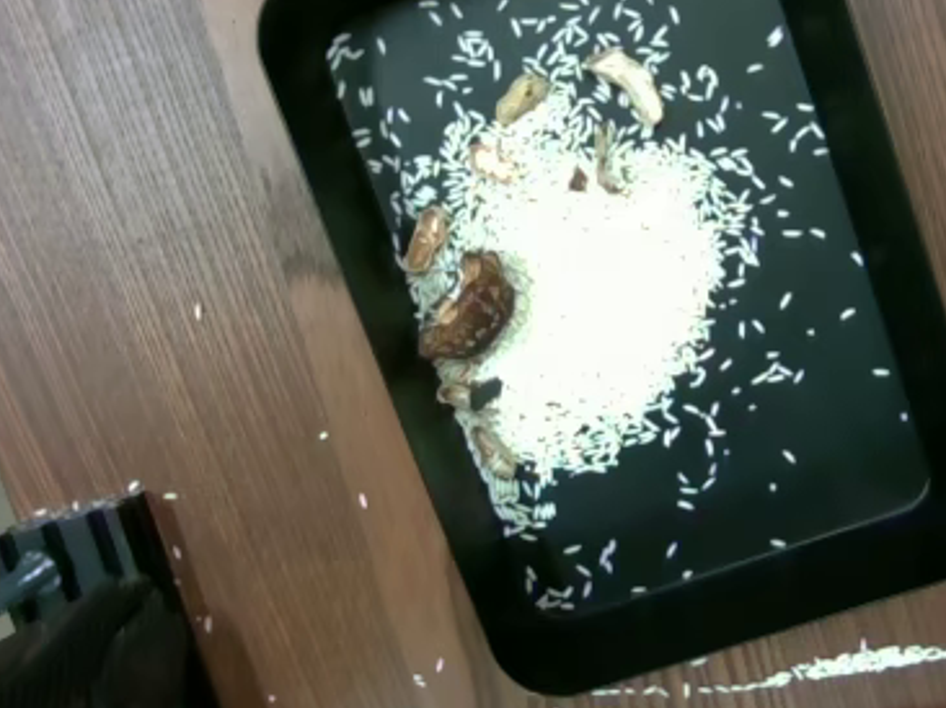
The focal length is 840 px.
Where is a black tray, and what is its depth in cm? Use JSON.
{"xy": [880, 507], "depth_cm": 32.6}
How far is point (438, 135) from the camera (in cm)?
31.5
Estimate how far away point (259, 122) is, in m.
0.319
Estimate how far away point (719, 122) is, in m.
0.309
